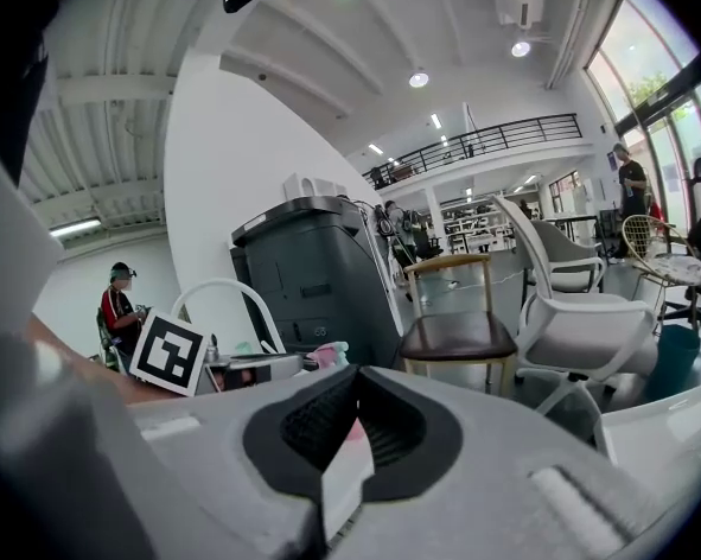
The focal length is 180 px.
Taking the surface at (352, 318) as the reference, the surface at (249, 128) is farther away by 0.896 meters.
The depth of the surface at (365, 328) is 0.668 meters.
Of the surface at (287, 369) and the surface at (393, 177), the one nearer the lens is the surface at (287, 369).
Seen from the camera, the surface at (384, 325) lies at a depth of 0.790 meters.
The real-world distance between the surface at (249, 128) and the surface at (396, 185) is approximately 4.494 meters.
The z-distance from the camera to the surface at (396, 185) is 5.027 meters.
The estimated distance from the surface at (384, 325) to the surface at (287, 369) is 0.637 meters.
